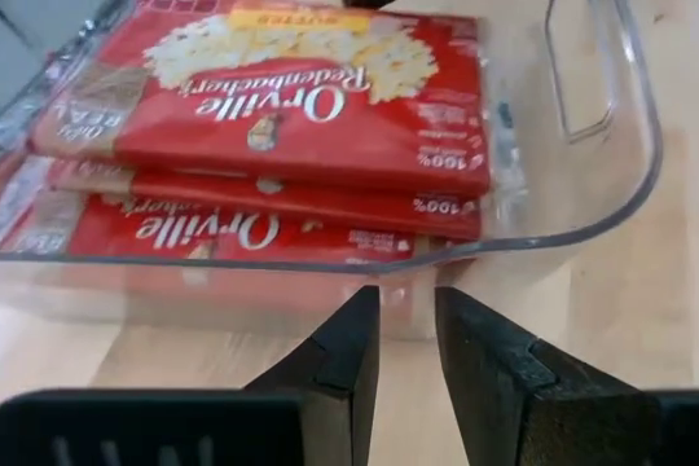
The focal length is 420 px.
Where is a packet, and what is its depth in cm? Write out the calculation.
Location: (425, 214)
Endpoints: (53, 172), (480, 220)
Size in the image = sqrt((480 - 53)**2 + (220 - 172)**2) = 430 px
Actual size ~ 15.9 cm
Distance = focal length * actual size / size in the image = 420 * 15.9 / 430 = 15.5 cm
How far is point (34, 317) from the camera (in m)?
0.195
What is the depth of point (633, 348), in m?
0.167
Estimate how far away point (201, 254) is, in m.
0.148
